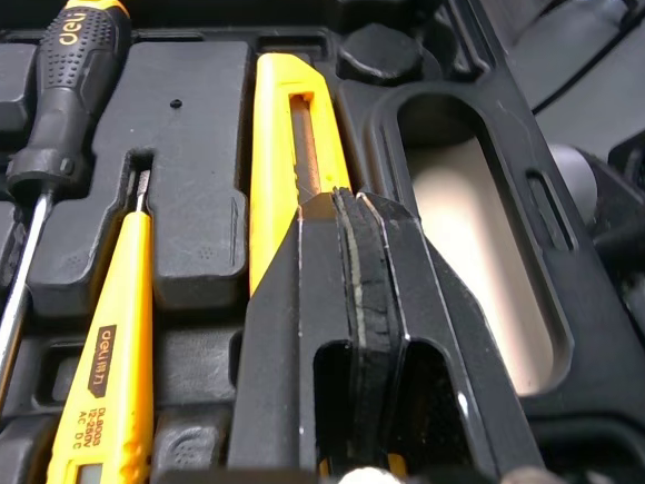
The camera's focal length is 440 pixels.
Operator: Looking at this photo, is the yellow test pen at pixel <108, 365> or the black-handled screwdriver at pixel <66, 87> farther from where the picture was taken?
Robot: The black-handled screwdriver
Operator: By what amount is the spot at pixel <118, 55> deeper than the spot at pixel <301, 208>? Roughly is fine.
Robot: ~63 mm
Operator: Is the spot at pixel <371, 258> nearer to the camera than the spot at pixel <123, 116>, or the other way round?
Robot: The spot at pixel <371, 258>
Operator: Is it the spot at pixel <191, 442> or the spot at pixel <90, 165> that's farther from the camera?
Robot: The spot at pixel <90, 165>
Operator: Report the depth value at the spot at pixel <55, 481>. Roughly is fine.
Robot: ~75 mm
